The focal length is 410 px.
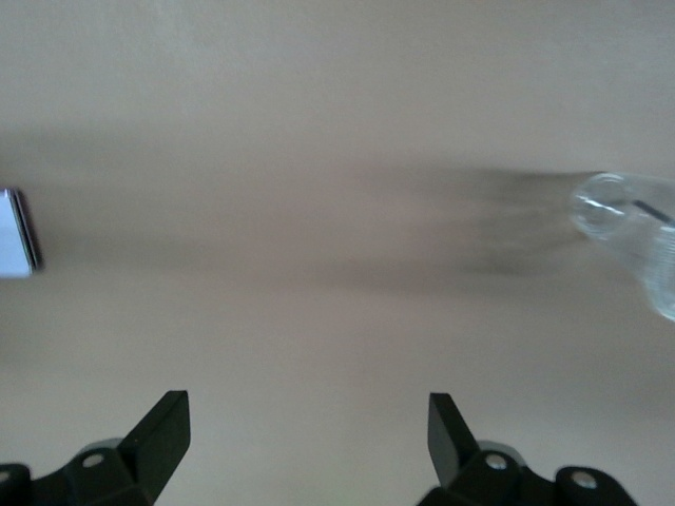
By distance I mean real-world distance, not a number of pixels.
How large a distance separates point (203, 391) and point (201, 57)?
1.162ft

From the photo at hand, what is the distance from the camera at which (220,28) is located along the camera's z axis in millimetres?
336

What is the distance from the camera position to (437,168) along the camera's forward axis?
0.374m

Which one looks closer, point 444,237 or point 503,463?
point 503,463

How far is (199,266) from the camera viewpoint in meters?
0.414

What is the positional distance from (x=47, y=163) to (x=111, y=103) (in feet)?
0.291

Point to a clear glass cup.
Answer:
[631, 227]

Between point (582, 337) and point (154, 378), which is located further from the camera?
point (154, 378)

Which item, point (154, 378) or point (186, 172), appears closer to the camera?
point (186, 172)

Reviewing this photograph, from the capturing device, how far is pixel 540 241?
1.306 ft

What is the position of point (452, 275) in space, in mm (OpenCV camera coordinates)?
(114, 21, 413)

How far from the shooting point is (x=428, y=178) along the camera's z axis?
37.7 cm

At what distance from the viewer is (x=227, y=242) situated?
40.4 cm

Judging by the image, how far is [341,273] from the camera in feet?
1.359

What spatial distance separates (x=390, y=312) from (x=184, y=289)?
0.713ft

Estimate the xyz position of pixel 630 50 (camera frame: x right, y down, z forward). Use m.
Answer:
(0.241, -0.170, 0.336)

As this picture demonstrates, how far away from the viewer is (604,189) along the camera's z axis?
0.377 meters

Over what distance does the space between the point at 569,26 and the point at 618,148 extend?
11.6 centimetres
